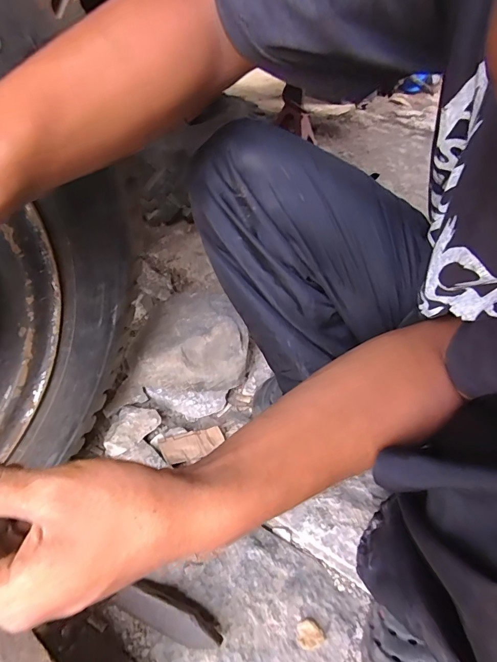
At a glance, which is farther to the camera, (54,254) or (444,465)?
(54,254)

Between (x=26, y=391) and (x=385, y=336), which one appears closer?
(x=385, y=336)

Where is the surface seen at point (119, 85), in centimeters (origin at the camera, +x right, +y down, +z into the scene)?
(-8.3, -15.8, 25.9)

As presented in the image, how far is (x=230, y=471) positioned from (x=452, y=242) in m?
0.192

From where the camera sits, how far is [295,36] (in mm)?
269

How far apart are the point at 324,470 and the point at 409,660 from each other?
1.000ft

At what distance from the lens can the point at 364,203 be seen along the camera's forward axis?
447 millimetres

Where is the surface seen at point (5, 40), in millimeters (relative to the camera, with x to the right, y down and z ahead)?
(-156, -187, 258)

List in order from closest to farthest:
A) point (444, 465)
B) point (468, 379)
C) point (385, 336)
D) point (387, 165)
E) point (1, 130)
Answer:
point (444, 465), point (1, 130), point (468, 379), point (385, 336), point (387, 165)

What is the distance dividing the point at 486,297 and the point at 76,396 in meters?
0.432

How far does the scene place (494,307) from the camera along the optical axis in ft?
0.792

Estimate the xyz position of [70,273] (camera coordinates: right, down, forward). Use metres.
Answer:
(-0.178, -0.058, 0.402)

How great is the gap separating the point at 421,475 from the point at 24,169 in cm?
27.4

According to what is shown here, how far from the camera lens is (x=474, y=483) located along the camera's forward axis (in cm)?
16.9

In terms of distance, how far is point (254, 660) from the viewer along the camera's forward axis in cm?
42.5

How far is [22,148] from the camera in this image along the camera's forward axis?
231mm

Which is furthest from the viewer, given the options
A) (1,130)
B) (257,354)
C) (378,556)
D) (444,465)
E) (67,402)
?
(257,354)

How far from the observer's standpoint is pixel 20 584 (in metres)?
0.172

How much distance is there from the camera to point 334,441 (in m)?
0.253

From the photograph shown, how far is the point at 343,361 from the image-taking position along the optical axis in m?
0.298

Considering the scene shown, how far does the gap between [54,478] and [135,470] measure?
3.6 centimetres

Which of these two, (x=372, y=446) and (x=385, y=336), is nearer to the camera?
(x=372, y=446)

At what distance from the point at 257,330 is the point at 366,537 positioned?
0.269 m
